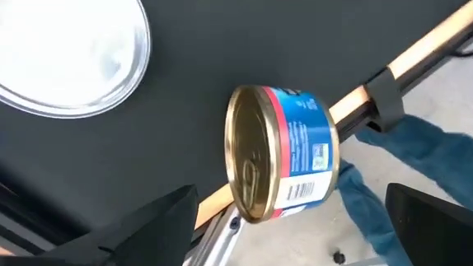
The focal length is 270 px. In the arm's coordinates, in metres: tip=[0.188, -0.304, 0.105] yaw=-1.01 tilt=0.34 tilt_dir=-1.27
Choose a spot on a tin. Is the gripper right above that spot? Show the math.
Tin: pixel (282, 151)
Going straight down, the gripper lands at: (269, 168)
Error right in the image ≈ 0.007 m
Error up in the image ≈ 0.007 m
Image right, in the arm's axes = (cos(yaw), sin(yaw)) = (cos(-1.01), sin(-1.01)) = (0.532, -0.847)
Image up, in the arm's axes = (-sin(yaw), cos(yaw)) = (0.847, 0.532)
Move = error right × image right + error up × image up = 0.007 × (0.532, -0.847) + 0.007 × (0.847, 0.532) = (0.010, -0.002) m
Target = tip + move = (0.188, -0.304) + (0.010, -0.002) = (0.198, -0.306) m
Distance to move = √(0.010² + (-0.002)²) = 0.010 m
Lined up (within 0.02 m)? 0.010 < 0.02, so yes
